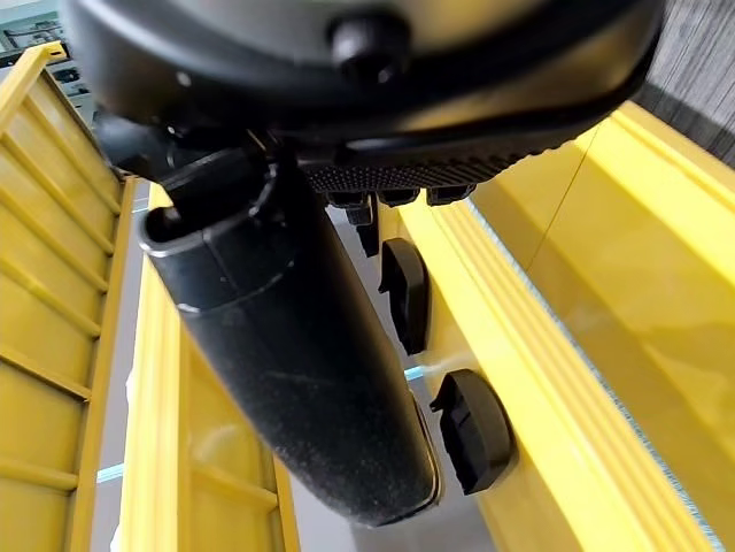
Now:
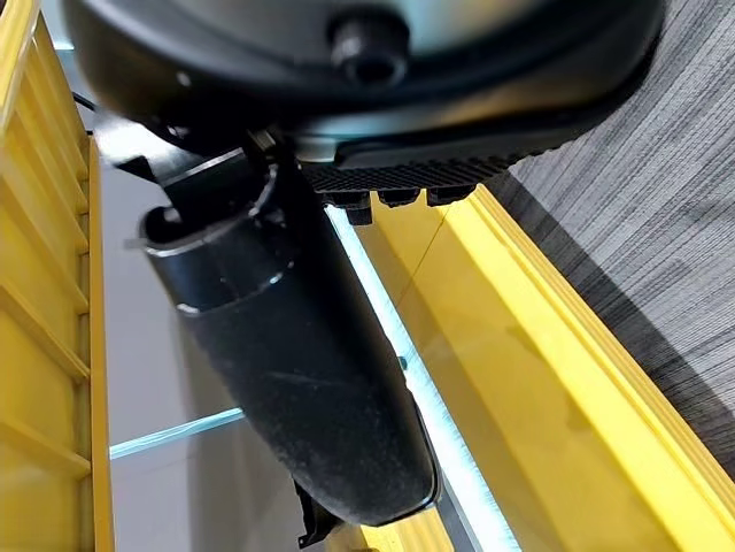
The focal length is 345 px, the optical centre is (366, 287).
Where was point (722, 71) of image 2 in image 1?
out of view
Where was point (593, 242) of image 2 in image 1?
out of view
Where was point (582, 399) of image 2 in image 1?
out of view
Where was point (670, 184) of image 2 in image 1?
out of view
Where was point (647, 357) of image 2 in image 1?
out of view
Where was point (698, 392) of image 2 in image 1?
out of view
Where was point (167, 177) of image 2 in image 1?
on the gripper
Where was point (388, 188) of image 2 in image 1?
on the gripper
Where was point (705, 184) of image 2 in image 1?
out of view
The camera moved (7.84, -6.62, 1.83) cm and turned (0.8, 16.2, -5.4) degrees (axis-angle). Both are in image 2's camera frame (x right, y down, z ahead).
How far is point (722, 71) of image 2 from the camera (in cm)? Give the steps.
Match in image 1: out of view, so can't triangulate
Depth ≈ 45.9 cm
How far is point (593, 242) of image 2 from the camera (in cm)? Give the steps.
Match in image 1: out of view, so can't triangulate
Depth ≈ 67.4 cm
